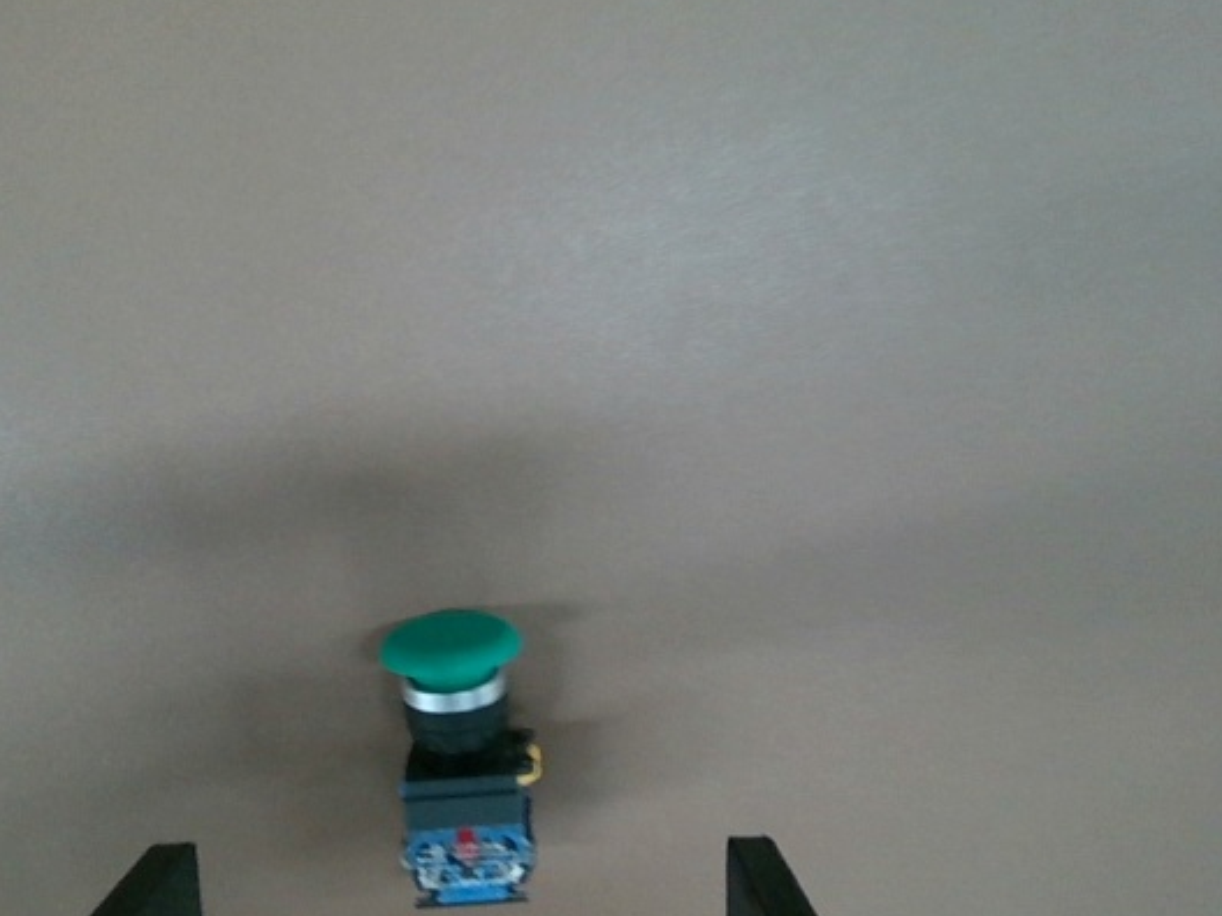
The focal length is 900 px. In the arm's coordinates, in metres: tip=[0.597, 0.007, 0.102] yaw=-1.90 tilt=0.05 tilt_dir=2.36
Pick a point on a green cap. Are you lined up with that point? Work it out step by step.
Green cap: pixel (448, 652)
Going straight down, the gripper lands at: (486, 703)
Gap right in the image ≈ -0.009 m
Gap up in the image ≈ 0.015 m
Image right, in the arm's axes = (cos(yaw), sin(yaw)) = (cos(-1.90), sin(-1.90)) = (-0.323, -0.946)
Image up, in the arm's axes = (-sin(yaw), cos(yaw)) = (0.946, -0.323)
Move = gap right × image right + gap up × image up = -0.009 × (-0.323, -0.946) + 0.015 × (0.946, -0.323) = (0.017, 0.004) m
Goal = tip + move = (0.597, 0.007) + (0.017, 0.004) = (0.614, 0.011) m
Distance to move = √(0.017² + 0.004²) = 0.017 m
Lined up (within 0.02 m)? 0.017 < 0.02, so yes
